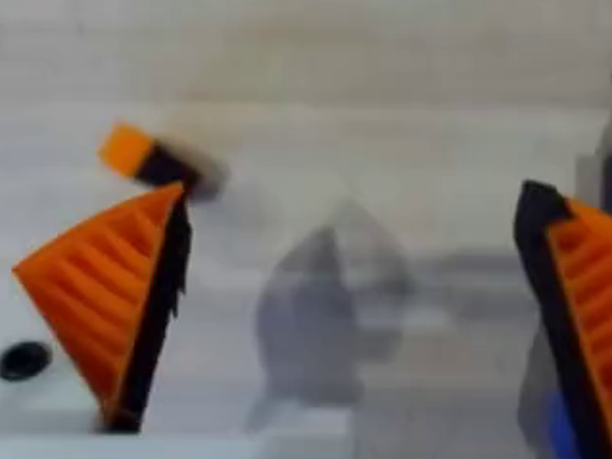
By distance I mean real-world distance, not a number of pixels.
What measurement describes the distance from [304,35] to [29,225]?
0.580 ft

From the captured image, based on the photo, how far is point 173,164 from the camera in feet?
1.07

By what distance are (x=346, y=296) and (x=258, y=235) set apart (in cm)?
5.5

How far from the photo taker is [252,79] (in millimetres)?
375

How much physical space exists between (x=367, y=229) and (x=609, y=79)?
0.15 m

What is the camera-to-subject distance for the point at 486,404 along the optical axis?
34.7cm

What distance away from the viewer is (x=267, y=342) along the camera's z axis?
1.180 feet

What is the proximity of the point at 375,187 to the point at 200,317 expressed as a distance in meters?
0.11

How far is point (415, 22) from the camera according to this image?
37.0 cm

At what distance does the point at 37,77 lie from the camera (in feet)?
1.27

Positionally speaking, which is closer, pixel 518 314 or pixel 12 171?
pixel 518 314

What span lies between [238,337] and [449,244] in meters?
0.12

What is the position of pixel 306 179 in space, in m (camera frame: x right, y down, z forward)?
(0.000, -0.026, 0.366)

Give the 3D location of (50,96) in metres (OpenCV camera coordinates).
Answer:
(-0.138, -0.072, 0.384)

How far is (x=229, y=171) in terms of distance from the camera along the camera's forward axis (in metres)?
0.37

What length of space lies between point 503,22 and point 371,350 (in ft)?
0.61

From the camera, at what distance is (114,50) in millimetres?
384

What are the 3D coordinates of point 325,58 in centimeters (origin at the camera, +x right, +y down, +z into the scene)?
(1.0, -9.2, 37.2)

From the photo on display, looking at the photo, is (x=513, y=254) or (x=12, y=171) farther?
(x=12, y=171)

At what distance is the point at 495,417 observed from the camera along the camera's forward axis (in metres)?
0.35
